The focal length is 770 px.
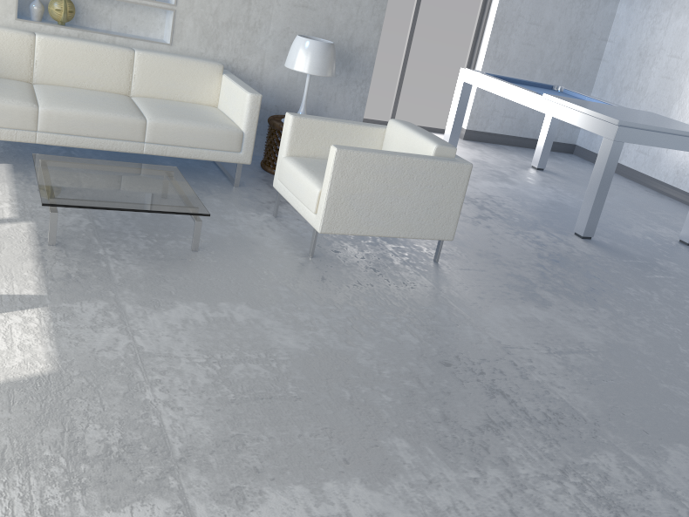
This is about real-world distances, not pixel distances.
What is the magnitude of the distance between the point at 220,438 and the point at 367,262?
1.85m

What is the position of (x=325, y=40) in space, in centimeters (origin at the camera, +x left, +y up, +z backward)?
(13, 148, -529)

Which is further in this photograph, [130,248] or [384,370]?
[130,248]

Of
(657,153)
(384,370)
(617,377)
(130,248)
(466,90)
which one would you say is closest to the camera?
(384,370)

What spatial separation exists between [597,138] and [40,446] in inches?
302

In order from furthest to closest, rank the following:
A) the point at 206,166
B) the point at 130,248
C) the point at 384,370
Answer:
the point at 206,166 > the point at 130,248 > the point at 384,370

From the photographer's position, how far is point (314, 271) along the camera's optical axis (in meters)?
3.79

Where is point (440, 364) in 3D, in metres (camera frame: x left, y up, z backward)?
(-0.39, -0.43, -3.10)

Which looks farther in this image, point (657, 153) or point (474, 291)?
point (657, 153)

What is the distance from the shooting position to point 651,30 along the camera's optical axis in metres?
7.97

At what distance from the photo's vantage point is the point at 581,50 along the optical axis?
332 inches

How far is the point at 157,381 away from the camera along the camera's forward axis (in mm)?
2577

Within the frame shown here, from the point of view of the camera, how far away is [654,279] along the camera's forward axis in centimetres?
484

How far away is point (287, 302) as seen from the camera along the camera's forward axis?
11.1 feet

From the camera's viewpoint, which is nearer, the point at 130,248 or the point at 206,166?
the point at 130,248

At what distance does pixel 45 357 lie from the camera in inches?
102

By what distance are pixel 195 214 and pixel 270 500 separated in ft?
6.01

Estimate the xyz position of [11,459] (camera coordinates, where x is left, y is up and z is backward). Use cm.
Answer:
(88, -53, -208)

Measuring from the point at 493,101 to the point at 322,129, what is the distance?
4382 mm

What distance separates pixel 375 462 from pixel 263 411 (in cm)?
41

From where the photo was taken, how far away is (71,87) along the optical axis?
4.81m

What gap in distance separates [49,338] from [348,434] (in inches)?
42.7

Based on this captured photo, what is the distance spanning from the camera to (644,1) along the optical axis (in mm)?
8066
